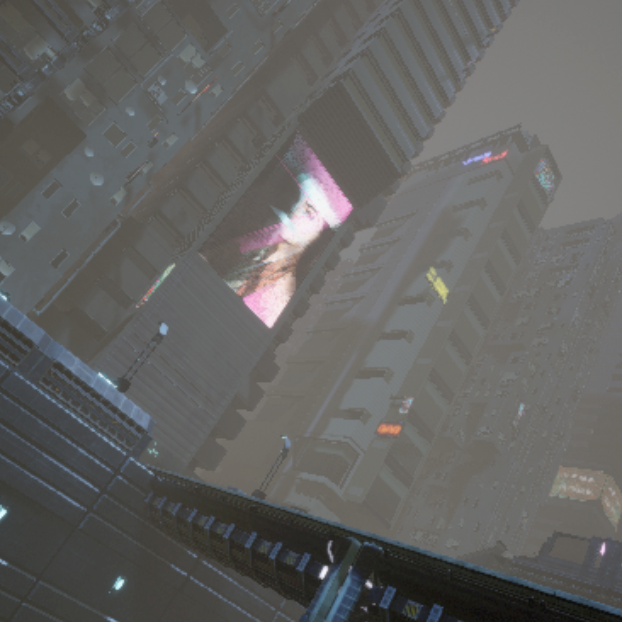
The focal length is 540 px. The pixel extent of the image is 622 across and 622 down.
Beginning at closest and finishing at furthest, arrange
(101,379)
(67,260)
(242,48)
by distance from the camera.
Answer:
1. (101,379)
2. (67,260)
3. (242,48)

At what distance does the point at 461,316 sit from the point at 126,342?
45.5 m

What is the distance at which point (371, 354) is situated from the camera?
67.4 metres

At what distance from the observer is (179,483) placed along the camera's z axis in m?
21.7

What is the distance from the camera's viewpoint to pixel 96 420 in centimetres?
2284

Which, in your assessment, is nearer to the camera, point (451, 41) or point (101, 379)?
point (101, 379)

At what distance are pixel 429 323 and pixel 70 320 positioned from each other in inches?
1769

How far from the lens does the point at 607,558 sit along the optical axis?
108 ft

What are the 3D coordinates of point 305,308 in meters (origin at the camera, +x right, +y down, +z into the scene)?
(-0.64, 0.10, 48.77)

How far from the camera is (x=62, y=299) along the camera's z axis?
36770 millimetres

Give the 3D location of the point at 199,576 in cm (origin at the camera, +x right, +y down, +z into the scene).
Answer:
(-538, 1284, 2436)

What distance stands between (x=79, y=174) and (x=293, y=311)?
2034 cm

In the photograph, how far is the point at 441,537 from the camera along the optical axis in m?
65.7

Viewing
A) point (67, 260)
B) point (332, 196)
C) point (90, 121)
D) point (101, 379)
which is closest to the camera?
point (101, 379)

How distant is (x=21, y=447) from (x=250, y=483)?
151 feet

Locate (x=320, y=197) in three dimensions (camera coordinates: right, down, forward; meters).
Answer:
(0.93, -13.15, 69.04)

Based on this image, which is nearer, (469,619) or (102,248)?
(469,619)

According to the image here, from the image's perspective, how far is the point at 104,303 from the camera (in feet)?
122

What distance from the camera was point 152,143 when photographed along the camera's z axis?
129 feet

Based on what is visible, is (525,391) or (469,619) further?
(525,391)

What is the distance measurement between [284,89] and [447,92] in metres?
15.8

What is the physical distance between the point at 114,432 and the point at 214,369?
15606 mm

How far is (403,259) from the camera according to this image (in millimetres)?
79860
